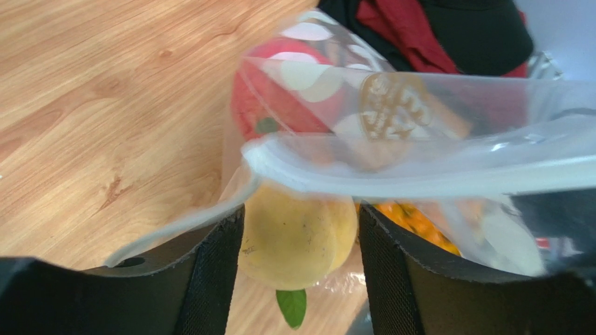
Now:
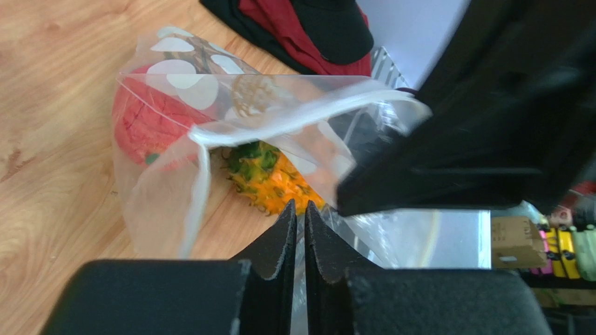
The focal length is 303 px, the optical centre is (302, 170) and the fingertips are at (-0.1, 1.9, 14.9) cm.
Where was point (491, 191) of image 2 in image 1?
out of view
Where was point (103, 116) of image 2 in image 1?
[199, 143]
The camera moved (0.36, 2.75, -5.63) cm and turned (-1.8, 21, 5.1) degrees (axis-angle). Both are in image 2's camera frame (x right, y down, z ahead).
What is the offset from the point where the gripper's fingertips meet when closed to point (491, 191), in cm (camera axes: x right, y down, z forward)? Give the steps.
Match in image 1: out of view, so can't triangulate
Depth ≈ 13.6 cm
Right of the camera = (x - centre x) × depth / focal length = (491 - 302) × 13.6 / 303 = 8.5 cm
Down from the camera = (y - centre y) × depth / focal length = (191 - 170) × 13.6 / 303 = 0.9 cm
From the fingertips = (right, down, depth) - fingertips = (8.5, 0.9, 13.6) - (-0.1, 1.9, 14.9) = (8.6, -1.0, -1.3) cm
Between the fingers? no
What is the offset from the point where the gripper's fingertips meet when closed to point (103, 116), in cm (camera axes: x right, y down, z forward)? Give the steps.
Match in image 1: (199, 143)
Lens distortion: small
With the camera's turn undone = (199, 143) rotated by (1.8, -21, -5.1) degrees = (46, 143)
Disparity in x = 46 - 103 = -57 px
Pixels from centre = 46 - 302 = -256 px
Depth = (focal length × move right - pixels from centre × move ahead) / disparity = (303 × 0.36 - (-256) × (-5.63)) / (-57) = (109.08 - 1441.28) / (-57) = -1332.2 / (-57) = 23.4 cm
Right of the camera ≈ -15.6 cm
Down from the camera ≈ -4.2 cm
From the fingertips = (right, down, depth) - fingertips = (-15.6, -4.2, 23.4) - (-0.1, 1.9, 14.9) = (-15.5, -6.1, 8.5) cm
Between the fingers? no
